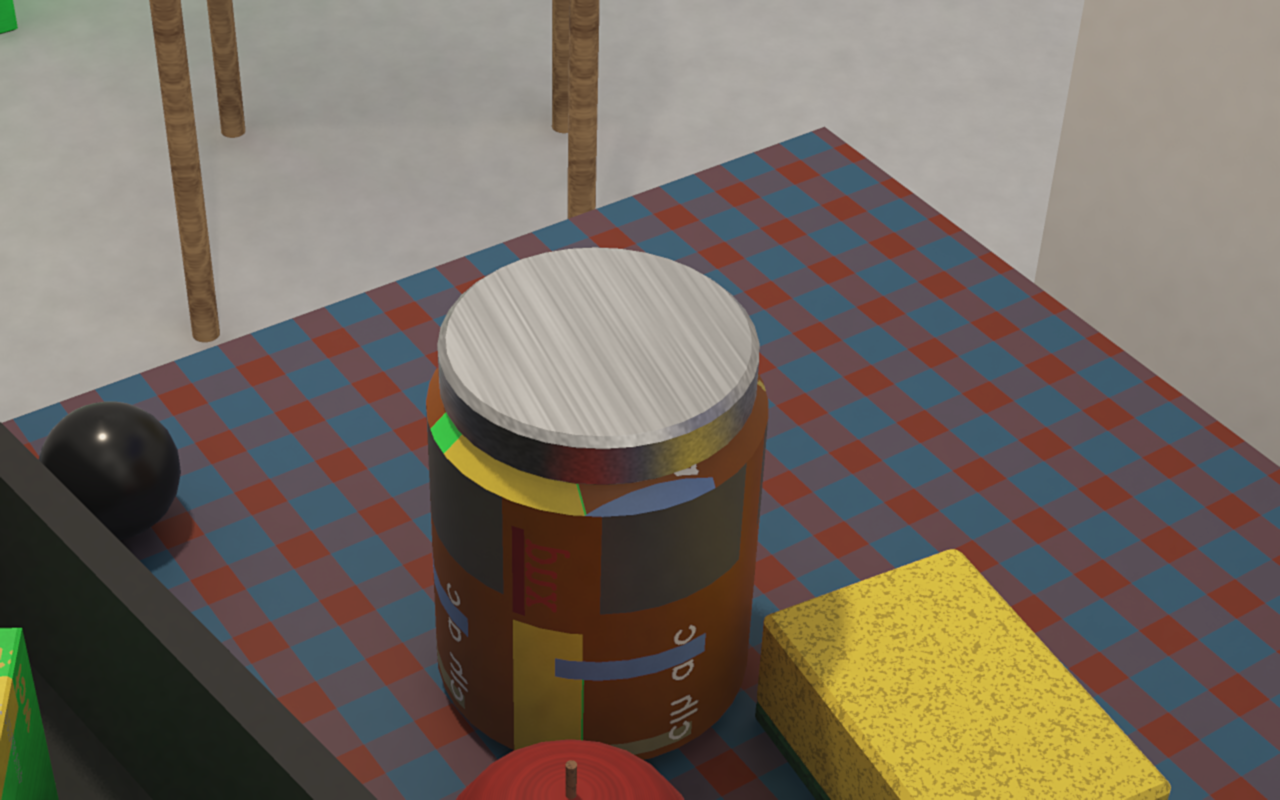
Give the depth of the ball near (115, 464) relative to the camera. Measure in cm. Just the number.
60.6

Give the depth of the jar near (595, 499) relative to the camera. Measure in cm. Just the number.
50.8

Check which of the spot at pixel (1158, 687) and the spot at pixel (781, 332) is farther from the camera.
spot at pixel (781, 332)

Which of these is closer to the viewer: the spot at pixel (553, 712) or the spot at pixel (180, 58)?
spot at pixel (553, 712)

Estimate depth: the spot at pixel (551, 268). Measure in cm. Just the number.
54.8

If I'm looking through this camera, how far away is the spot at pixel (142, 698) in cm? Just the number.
52.6

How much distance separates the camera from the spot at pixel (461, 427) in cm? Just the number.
51.7

